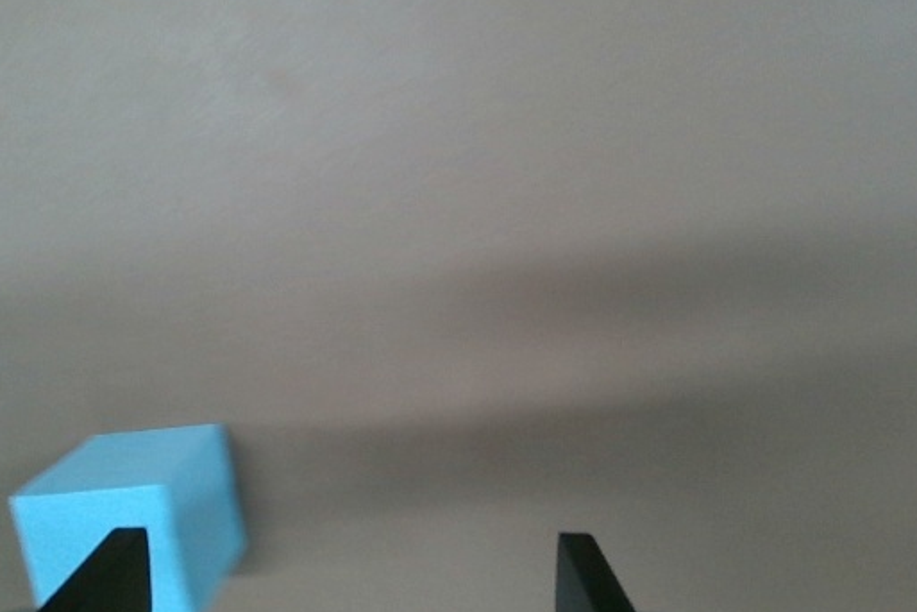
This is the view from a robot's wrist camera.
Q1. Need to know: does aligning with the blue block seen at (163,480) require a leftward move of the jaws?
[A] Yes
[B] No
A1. [A] Yes

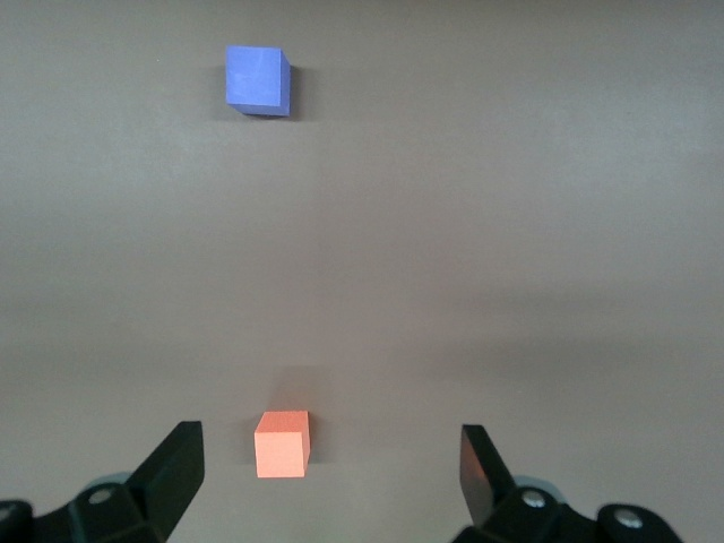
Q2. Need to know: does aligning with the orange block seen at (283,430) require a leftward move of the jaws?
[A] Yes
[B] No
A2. [A] Yes

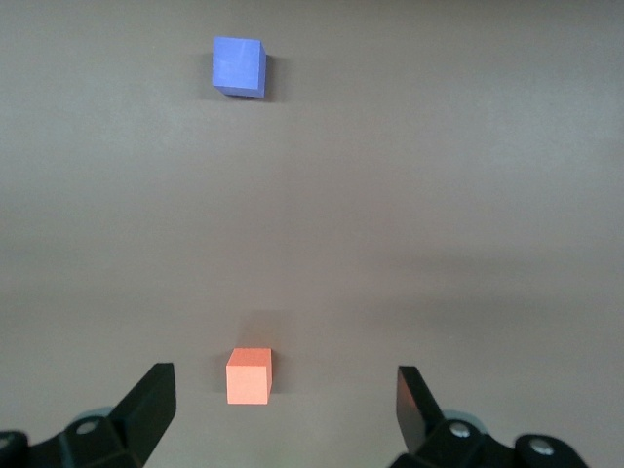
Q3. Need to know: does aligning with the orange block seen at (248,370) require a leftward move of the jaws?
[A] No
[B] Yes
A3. [B] Yes

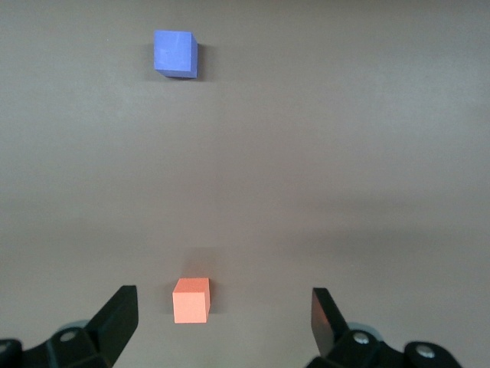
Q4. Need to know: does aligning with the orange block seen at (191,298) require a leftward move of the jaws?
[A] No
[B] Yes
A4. [B] Yes

